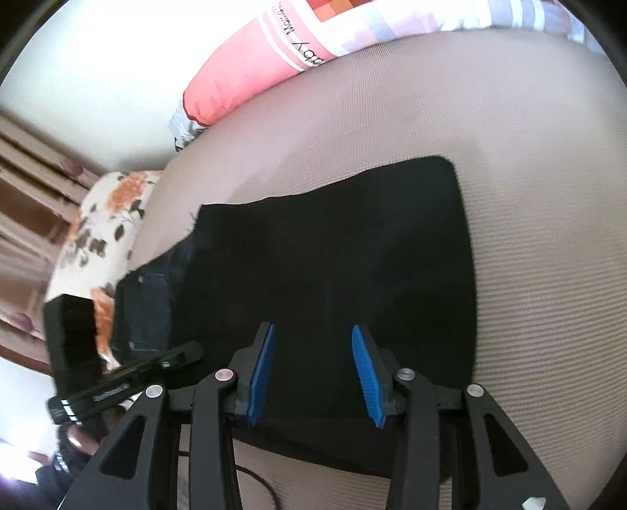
The spot at pixel 471,306: more than 20 centimetres from the lens or not? Return a boolean.

False

Depth to the spot at pixel 309,255, please. [cm]

About 18.0 centimetres.

camera to the spot at pixel 339,461 distance pls
[cm]

About 11.3 centimetres.

Work out how far the spot at pixel 425,294 is from the camera's viewpoint. [cm]

About 12.5 centimetres.

